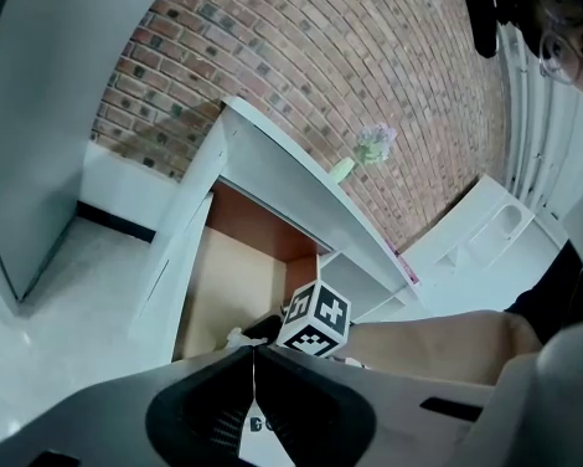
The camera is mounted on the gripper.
Looking through the camera, the surface at [176, 258] is about 9.6 inches away.
The surface at [84, 261] has a depth from the camera of 19.2 inches.
Measured from the camera, the surface at [321, 138] is 34.4 inches away.
Depth-wise, the surface at [397, 176] exceeds the surface at [93, 148] by 28.5 inches.
Seen from the camera, the surface at [397, 143] lies at a depth of 40.3 inches.
Relative to the camera, the surface at [254, 140] sits at a depth of 8.8 inches.
The Euclidean distance from the surface at [93, 148] to the surface at [84, 261] measures 19.1 inches.
The distance from the surface at [397, 176] to the surface at [321, 138] is 25.3 inches.
